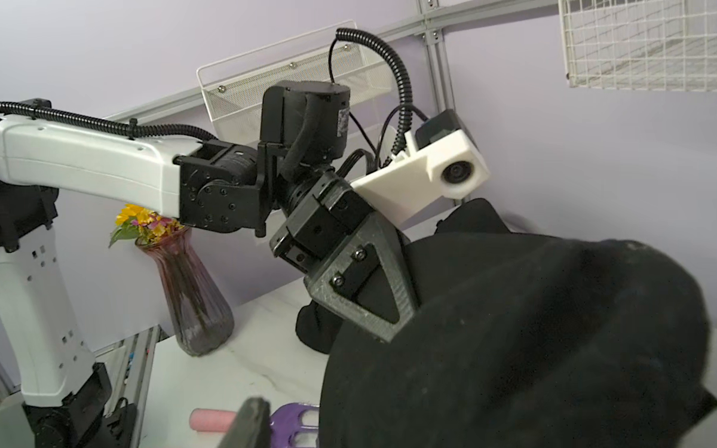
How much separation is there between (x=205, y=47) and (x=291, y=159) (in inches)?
20.51

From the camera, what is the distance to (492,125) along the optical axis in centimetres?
80.0

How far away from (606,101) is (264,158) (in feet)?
1.596

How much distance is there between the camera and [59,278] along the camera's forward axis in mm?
435

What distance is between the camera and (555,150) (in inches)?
26.73

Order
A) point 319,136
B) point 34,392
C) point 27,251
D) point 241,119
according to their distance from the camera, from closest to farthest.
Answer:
point 319,136 → point 27,251 → point 34,392 → point 241,119

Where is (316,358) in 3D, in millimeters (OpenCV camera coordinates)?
(-69, 190, 640)

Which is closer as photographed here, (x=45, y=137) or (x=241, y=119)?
(x=45, y=137)

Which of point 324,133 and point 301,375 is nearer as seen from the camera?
point 324,133

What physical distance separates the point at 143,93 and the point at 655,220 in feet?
2.695

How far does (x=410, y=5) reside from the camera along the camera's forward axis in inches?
31.67

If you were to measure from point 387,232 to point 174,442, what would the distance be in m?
0.496

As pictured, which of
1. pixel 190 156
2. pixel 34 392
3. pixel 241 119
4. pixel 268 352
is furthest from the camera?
pixel 268 352

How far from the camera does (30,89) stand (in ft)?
2.056

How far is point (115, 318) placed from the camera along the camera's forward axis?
0.809 meters

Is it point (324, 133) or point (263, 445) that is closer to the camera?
point (263, 445)

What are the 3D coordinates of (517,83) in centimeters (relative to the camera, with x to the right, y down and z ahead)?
(26.9, -22.7, 69.5)

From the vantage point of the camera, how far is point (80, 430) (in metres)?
0.479

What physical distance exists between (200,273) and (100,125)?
375 mm

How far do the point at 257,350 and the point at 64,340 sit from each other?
30.0 centimetres

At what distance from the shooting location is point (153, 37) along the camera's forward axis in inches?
26.17

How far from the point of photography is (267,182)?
0.329 metres

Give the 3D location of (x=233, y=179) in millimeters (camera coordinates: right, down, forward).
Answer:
(-105, -35, 323)
